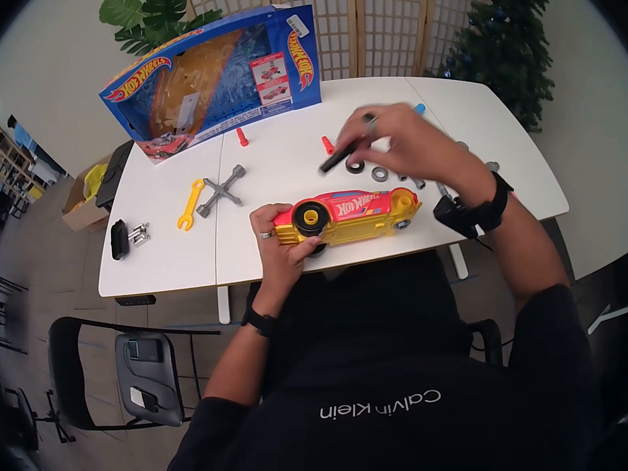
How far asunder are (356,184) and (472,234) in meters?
0.272

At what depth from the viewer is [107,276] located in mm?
445

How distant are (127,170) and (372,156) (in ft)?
2.526

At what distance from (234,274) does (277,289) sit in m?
0.114

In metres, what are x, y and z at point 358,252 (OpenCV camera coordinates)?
(0.081, 0.030, 0.435)

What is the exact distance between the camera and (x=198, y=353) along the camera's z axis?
915 mm

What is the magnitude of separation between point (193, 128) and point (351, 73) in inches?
39.45

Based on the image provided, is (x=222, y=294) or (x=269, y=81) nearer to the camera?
(x=269, y=81)

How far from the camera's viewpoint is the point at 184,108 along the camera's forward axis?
1.621 ft

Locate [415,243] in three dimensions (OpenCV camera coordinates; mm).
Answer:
(199, 15, 444)

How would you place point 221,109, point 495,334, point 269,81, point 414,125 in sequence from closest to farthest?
point 414,125, point 495,334, point 269,81, point 221,109

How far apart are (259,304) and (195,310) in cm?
94.7

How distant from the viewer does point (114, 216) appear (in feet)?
1.731

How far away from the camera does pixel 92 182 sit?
1.134 m

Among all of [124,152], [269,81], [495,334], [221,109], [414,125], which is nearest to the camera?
[414,125]

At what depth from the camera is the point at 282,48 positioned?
42.4 cm

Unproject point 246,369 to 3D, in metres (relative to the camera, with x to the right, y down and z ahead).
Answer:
(-0.105, 0.210, 0.327)

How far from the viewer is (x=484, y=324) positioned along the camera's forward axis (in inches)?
15.86

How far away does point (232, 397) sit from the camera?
30.2 cm

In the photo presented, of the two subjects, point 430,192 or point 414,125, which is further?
point 430,192

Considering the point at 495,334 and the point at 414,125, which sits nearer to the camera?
the point at 414,125

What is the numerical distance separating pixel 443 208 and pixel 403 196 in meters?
0.080

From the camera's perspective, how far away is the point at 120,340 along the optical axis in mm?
674
